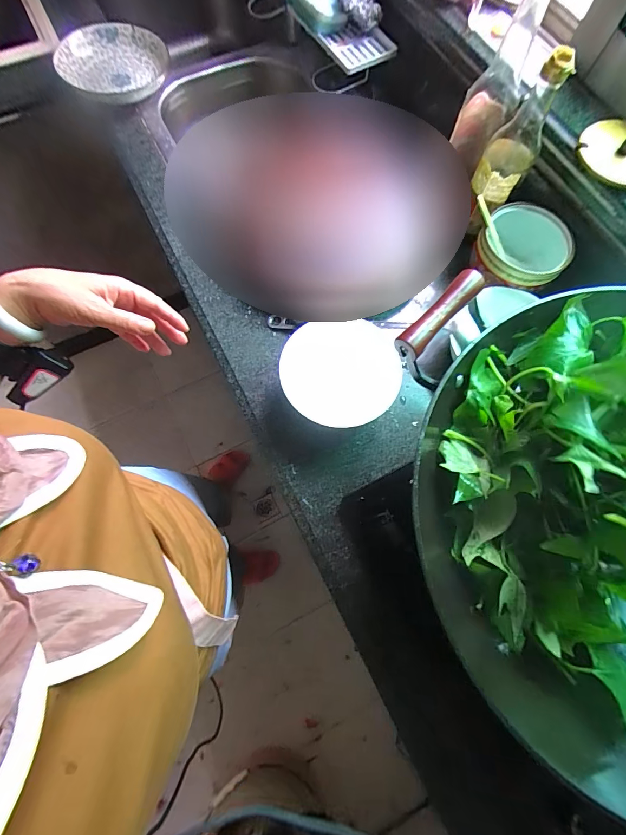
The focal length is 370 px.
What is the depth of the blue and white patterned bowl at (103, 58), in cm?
71.6
